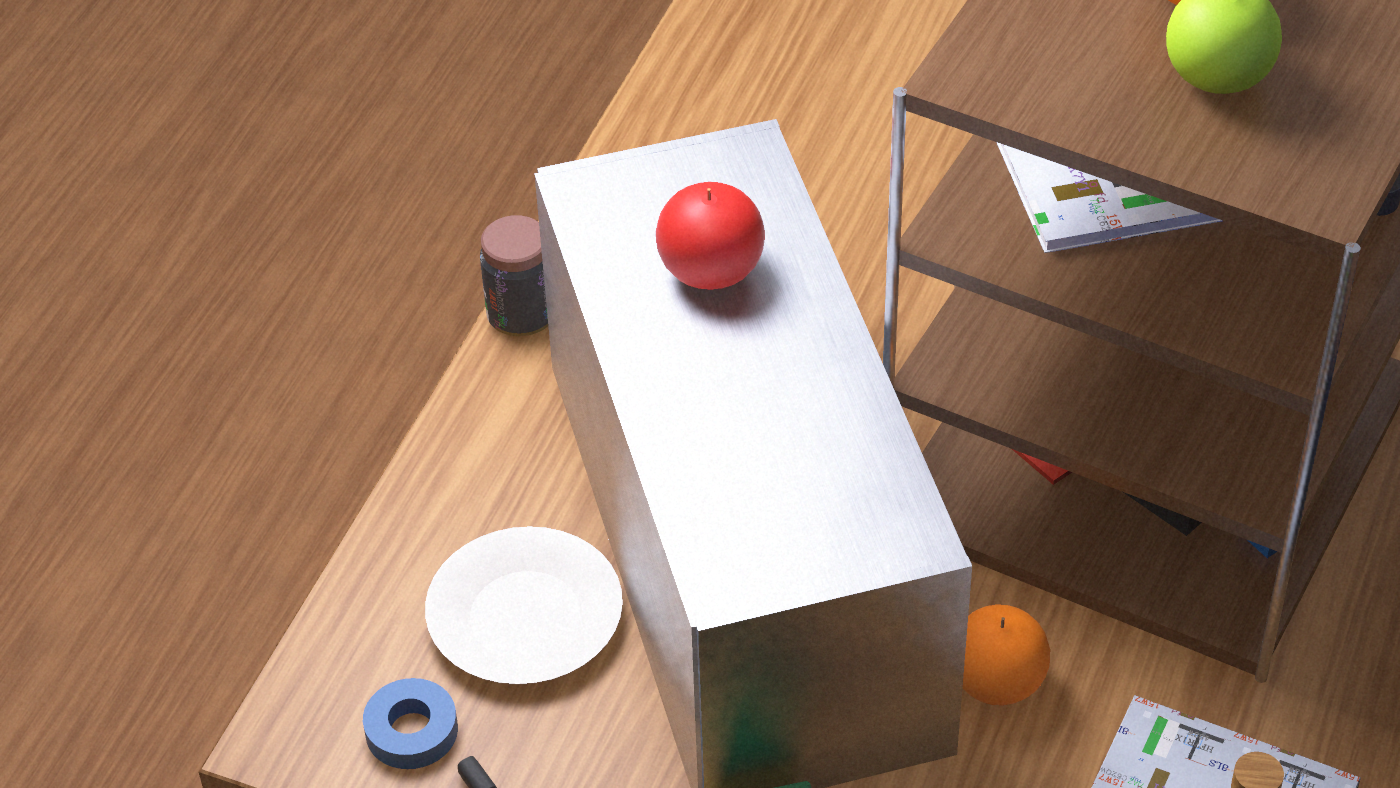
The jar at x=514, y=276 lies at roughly 232 centimeters from the camera.
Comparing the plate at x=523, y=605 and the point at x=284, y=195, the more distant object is the point at x=284, y=195.
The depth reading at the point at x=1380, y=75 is 189 centimeters.
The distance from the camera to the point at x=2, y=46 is 358 centimeters.
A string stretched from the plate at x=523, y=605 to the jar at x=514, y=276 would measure 30 centimeters.
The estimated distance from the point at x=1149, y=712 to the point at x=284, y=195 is 165 centimeters.
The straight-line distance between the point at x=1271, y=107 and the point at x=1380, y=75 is 8 centimeters.
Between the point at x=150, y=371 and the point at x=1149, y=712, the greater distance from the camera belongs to the point at x=150, y=371.
